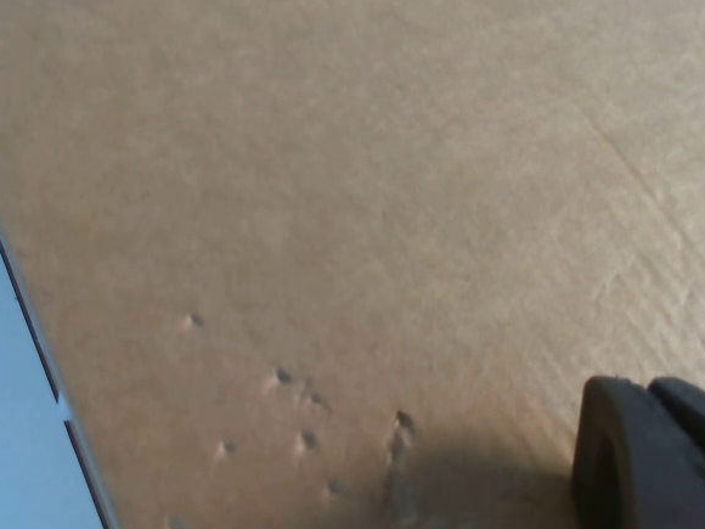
Prompt: What is the distance between the camera and point (525,519), in meters?
Response: Looks like 0.120 m.

Prompt: Please give distance of point (525,519) from point (179,304). Give it in meters.
Response: The distance is about 0.069 m.

Prompt: Checking: how far is point (591,275) from my camera right now, in meters?
Response: Depth: 0.148 m.

Prompt: Is point (179,304) or is point (512,123) the farther one from the camera?
Response: Point (512,123) lies farther out.

Prompt: Which would the camera see as farther away: point (419,71) or point (233,523)?
Response: My answer is point (419,71).

